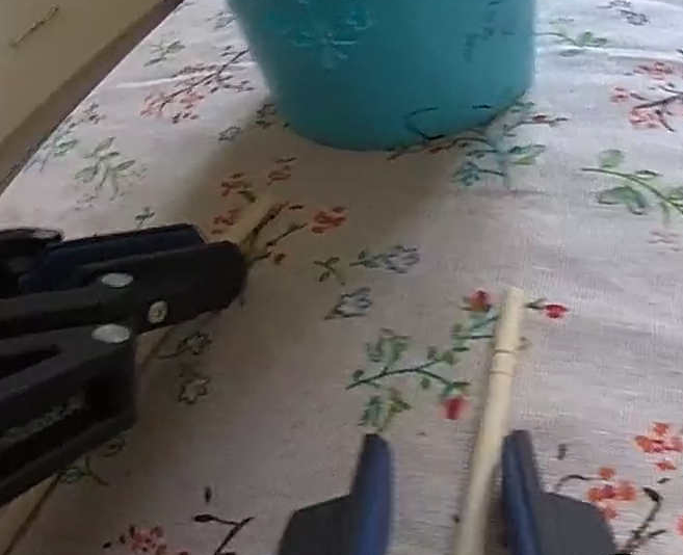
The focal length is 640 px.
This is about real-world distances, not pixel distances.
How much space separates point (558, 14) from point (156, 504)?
235 mm

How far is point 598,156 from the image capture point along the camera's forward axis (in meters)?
0.18

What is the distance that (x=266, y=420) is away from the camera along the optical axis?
0.485 feet

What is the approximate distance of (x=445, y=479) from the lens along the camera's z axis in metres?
0.12

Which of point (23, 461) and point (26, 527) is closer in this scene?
point (23, 461)

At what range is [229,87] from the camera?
10.32 inches

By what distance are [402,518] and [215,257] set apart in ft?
0.28

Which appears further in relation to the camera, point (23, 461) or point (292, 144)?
point (292, 144)

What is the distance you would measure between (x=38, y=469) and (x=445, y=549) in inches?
2.99

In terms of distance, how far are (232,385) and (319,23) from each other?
0.10 meters

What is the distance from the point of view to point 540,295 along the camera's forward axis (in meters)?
0.15

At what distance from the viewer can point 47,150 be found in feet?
0.89

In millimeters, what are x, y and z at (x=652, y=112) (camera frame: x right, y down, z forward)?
(99, -55, 186)

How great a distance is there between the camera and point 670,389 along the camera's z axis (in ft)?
0.40

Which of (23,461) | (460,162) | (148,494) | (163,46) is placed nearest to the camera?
(23,461)

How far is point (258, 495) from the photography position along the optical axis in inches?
5.29

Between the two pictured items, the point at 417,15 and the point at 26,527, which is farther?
the point at 417,15

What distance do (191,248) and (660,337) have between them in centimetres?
11.8

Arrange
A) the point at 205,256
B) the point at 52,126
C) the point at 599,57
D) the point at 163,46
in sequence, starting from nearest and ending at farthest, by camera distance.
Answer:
1. the point at 205,256
2. the point at 599,57
3. the point at 163,46
4. the point at 52,126

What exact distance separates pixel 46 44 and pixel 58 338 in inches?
52.91

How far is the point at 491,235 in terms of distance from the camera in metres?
0.17

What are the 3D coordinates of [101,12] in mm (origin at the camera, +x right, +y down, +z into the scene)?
(-567, -597, 1306)

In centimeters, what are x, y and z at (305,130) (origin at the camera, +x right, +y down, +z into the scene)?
(-1.3, -5.1, 21.7)
